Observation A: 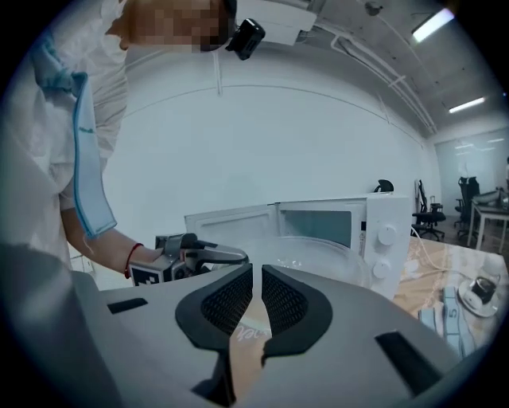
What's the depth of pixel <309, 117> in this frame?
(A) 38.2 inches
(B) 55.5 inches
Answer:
A
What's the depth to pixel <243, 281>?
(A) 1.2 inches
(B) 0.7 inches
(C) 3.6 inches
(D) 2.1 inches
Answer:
C
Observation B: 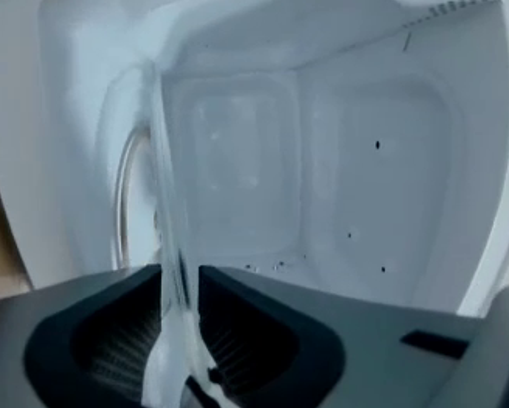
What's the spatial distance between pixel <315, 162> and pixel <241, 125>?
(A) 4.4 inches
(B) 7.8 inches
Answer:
A
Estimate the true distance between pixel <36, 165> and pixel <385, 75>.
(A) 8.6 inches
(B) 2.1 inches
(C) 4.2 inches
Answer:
A
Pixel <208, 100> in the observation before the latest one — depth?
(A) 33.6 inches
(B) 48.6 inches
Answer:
A
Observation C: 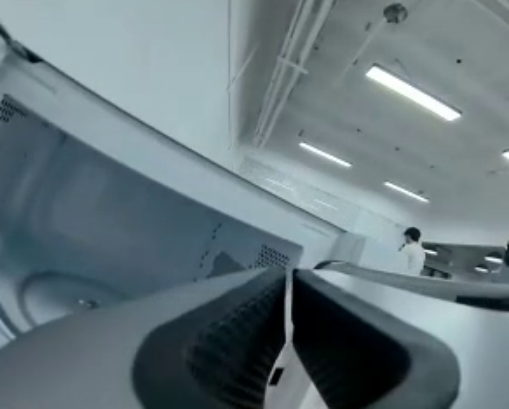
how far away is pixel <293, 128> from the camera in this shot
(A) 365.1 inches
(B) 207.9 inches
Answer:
B
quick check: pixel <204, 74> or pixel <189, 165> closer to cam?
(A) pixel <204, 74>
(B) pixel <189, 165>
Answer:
B
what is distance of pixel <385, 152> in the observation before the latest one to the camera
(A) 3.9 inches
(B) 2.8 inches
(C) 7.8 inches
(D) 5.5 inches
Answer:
C
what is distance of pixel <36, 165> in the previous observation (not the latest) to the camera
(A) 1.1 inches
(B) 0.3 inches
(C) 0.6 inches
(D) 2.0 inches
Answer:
D
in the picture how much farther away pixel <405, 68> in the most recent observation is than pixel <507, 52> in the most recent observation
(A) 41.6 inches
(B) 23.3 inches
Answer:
A
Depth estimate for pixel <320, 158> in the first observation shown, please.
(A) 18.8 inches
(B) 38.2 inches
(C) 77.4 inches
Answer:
B
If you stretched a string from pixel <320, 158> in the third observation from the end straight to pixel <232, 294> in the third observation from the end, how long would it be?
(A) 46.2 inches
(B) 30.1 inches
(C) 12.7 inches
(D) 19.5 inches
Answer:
A
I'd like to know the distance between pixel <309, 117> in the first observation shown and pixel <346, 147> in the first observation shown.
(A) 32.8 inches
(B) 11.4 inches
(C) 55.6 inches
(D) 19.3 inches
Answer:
D
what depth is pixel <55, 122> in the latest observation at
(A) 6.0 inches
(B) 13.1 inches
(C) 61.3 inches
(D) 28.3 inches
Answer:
A
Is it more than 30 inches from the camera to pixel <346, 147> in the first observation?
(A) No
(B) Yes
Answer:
B
